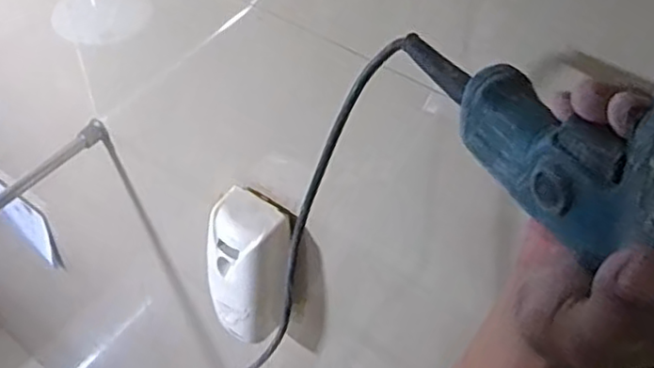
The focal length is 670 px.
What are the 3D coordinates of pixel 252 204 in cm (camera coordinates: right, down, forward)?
(-8.4, 2.3, 74.8)

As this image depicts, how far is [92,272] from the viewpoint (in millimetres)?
2691

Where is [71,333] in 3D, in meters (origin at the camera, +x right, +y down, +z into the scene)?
(-1.049, 0.618, 2.678)

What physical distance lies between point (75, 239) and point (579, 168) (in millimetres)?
2631

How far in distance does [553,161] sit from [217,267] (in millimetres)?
540

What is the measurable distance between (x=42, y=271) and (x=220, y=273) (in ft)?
7.290

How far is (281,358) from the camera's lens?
72.53 inches

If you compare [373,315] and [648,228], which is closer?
[648,228]

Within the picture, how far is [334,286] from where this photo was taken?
5.747 feet

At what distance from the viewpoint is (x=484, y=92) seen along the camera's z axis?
1.056 feet

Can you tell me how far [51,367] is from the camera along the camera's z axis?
2596 millimetres

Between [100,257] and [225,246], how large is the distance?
2.112 meters

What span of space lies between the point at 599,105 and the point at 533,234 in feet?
0.260

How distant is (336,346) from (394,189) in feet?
1.688

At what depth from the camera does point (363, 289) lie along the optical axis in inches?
66.73

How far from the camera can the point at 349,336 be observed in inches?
69.45

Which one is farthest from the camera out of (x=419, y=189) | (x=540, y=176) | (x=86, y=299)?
(x=86, y=299)

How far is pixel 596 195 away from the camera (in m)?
0.270

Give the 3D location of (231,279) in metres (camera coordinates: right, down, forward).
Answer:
(-0.110, 0.110, 0.770)

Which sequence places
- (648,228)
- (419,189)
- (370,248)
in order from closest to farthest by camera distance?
(648,228)
(419,189)
(370,248)

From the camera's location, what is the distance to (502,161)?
0.318 meters

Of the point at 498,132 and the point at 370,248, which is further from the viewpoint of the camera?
the point at 370,248

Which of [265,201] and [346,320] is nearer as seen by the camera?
[265,201]
